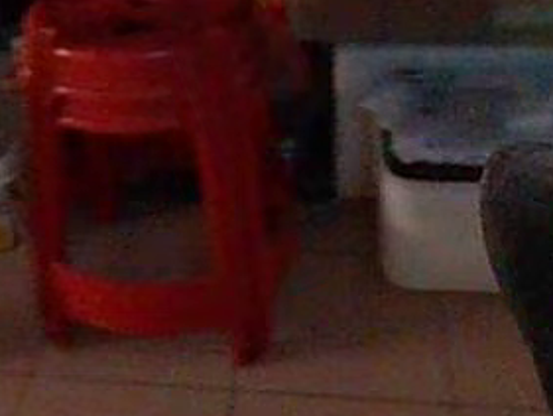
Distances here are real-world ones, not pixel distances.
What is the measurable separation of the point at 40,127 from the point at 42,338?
0.32 m

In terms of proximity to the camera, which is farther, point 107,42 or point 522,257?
point 107,42

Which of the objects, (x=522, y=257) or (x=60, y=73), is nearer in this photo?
(x=522, y=257)

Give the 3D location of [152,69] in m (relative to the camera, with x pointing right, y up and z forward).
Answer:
(-0.135, 0.150, 0.860)

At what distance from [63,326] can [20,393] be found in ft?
0.34

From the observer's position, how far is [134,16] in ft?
2.98

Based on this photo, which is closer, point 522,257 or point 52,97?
point 522,257

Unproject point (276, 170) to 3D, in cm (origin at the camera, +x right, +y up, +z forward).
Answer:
(-0.1, 5.4, 114.8)

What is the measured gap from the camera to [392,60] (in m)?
1.15

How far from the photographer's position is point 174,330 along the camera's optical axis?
1.02 meters

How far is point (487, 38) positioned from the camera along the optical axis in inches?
45.75

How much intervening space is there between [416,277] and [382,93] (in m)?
0.25

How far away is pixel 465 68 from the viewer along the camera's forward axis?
44.89 inches

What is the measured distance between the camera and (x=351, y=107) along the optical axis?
1208 mm

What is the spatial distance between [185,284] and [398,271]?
316 mm

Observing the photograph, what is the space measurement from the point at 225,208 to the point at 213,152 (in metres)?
0.07

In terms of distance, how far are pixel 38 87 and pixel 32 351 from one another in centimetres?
37.6

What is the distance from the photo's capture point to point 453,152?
1.01 metres

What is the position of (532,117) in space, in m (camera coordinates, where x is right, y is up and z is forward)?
(0.319, 0.116, 1.046)

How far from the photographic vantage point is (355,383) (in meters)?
1.05

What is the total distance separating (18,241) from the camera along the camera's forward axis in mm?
1226
